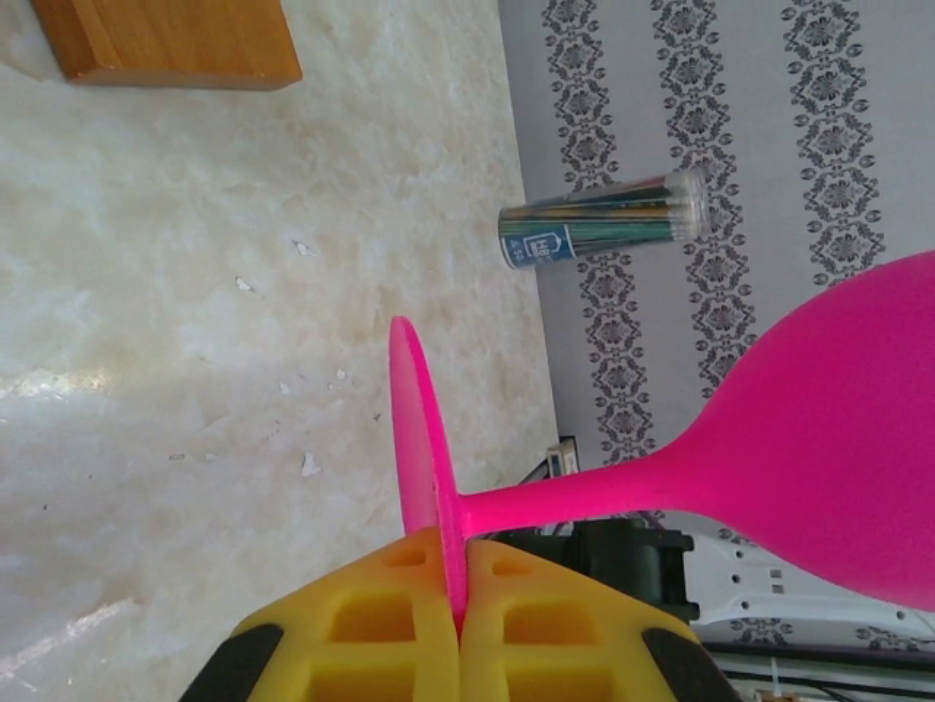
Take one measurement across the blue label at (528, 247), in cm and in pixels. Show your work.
True size ≈ 7.0 cm
Opposite edges: (504, 252), (570, 241)
Apparent size = sqrt((570 - 504)^2 + (252 - 241)^2) = 67 px
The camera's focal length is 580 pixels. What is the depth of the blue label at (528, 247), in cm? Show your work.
Depth = focal length * true size / apparent size = 580 * 7.0 / 67 = 60.6 cm
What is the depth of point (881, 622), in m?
0.407
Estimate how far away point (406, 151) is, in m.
0.436
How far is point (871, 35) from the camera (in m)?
0.607
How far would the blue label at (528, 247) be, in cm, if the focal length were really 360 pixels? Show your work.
Depth = focal length * true size / apparent size = 360 * 7.0 / 67 = 37.6 cm
